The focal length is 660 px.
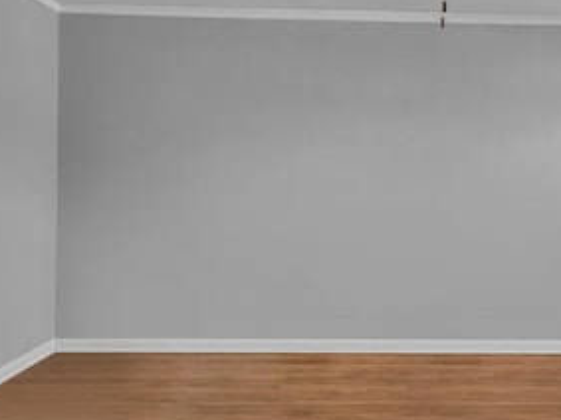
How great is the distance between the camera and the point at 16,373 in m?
4.48

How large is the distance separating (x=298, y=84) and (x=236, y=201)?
97cm

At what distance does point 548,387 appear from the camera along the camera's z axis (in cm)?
377

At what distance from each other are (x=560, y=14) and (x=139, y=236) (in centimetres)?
346

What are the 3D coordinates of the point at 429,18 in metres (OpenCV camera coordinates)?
(1.10, -1.39, 4.86)

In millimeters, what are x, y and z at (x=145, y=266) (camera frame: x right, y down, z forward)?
(-960, 428, 5036)

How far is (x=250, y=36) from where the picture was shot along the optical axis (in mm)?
5030

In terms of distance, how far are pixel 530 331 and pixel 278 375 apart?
1.92 m

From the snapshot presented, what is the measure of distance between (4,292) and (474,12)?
3653 mm

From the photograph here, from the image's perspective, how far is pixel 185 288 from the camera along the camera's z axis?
5.00m

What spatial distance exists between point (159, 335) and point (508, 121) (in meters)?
3.02

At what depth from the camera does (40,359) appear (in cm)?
482

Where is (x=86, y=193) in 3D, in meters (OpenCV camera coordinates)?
(-1.37, -0.10, 5.11)

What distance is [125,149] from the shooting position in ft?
16.7

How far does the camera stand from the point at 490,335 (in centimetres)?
472

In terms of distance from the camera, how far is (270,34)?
5.02 meters

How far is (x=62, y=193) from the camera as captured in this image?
202 inches

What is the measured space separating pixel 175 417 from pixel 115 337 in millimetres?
1680
